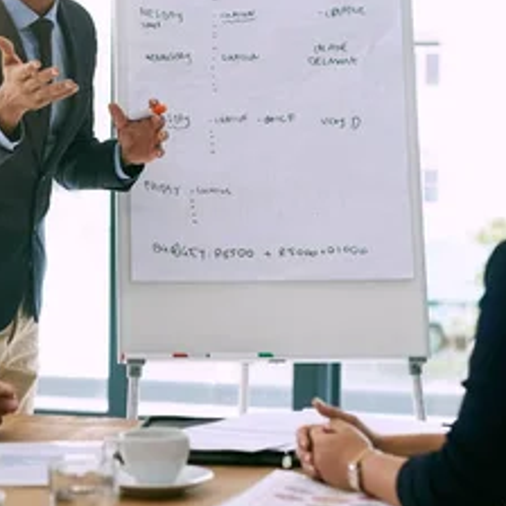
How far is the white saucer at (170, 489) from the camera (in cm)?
175.6
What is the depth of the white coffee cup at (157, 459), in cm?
176.5
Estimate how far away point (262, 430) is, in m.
2.141
